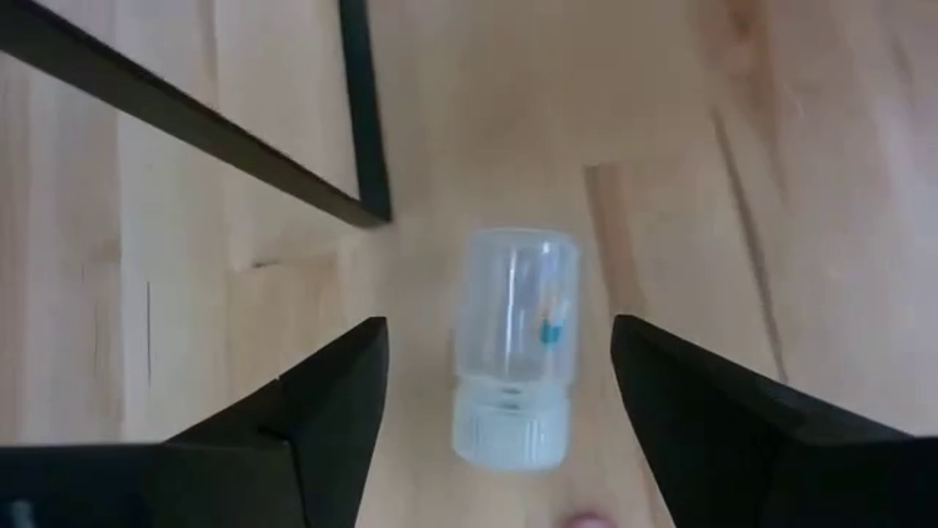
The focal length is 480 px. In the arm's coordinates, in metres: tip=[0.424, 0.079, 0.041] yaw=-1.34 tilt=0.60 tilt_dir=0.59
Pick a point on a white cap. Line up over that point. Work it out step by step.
White cap: at (509, 429)
Going straight down, the gripper lands at: (527, 344)
Offset right in the picture ≈ -0.006 m
Offset up in the picture ≈ -0.023 m
Picture right, in the arm's axes = (cos(yaw), sin(yaw)) = (cos(-1.34), sin(-1.34)) = (0.229, -0.973)
Picture up, in the arm's axes = (-sin(yaw), cos(yaw)) = (0.973, 0.229)
Move = offset right · picture right + offset up · picture up = -0.006 · (0.229, -0.973) + (-0.023) · (0.973, 0.229) = (-0.024, 0.001) m
Goal = tip + move = (0.424, 0.079) + (-0.024, 0.001) = (0.400, 0.080) m
Distance to move = √((-0.024)² + 0.001²) = 0.024 m
Lined up before moving (within 0.02 m)? 0.024 ≥ 0.02, so no
